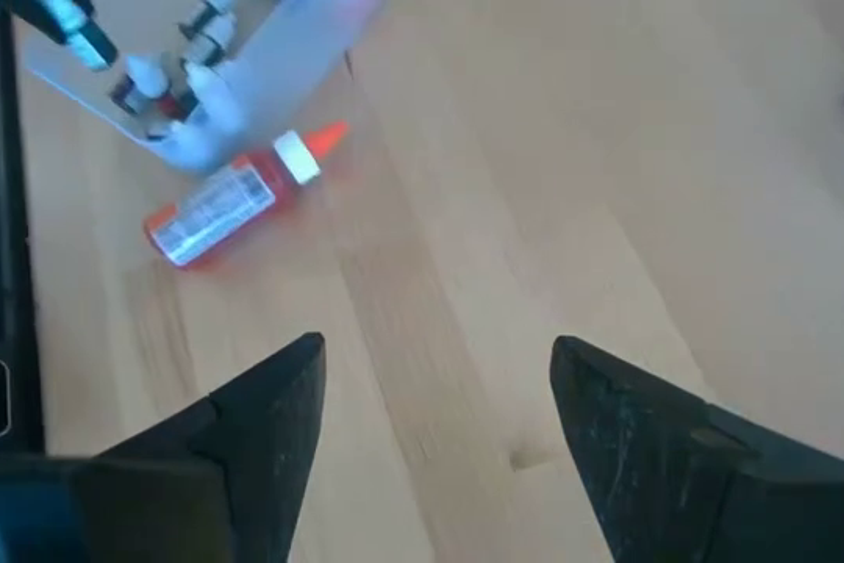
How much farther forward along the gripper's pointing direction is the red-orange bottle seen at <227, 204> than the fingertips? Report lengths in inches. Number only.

6.5

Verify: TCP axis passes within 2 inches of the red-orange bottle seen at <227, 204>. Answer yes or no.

no

